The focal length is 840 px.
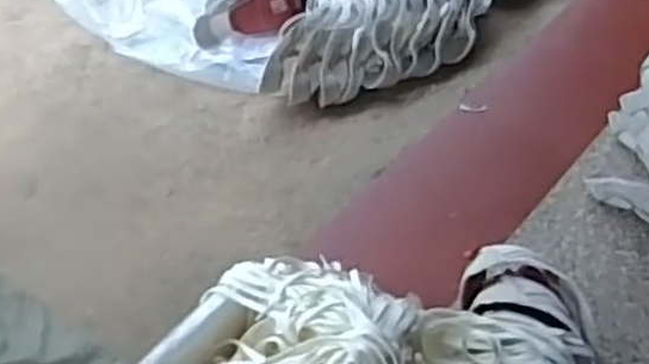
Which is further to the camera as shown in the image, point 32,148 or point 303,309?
point 32,148

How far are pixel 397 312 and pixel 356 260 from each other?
0.319m

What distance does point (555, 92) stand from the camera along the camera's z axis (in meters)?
1.415

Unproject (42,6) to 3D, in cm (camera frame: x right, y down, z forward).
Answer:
(-55.9, -35.1, 171.3)

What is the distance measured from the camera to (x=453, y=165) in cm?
131.2

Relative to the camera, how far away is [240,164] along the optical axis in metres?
1.357

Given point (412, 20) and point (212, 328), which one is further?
point (412, 20)

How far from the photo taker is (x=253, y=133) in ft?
4.635

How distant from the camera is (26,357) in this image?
0.884 meters

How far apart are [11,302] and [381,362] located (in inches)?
15.65

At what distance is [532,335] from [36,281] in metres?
0.685

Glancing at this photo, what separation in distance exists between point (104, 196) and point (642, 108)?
86.0 centimetres

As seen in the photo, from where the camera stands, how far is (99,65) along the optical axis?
158.2 centimetres

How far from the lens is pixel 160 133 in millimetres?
1440

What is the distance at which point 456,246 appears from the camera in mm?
1227

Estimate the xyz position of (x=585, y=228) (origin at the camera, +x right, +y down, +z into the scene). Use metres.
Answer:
(0.385, 0.069, 1.218)

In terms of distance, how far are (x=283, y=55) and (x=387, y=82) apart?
188mm

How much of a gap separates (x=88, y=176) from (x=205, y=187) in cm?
20.0

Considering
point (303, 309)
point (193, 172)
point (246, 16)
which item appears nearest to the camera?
point (303, 309)

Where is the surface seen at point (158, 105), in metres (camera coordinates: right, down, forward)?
(-0.289, -0.135, 1.495)

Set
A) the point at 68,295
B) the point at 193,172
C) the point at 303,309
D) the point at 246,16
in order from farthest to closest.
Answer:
1. the point at 246,16
2. the point at 193,172
3. the point at 68,295
4. the point at 303,309

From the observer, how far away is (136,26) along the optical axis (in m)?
1.595

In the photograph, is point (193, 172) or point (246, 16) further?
point (246, 16)
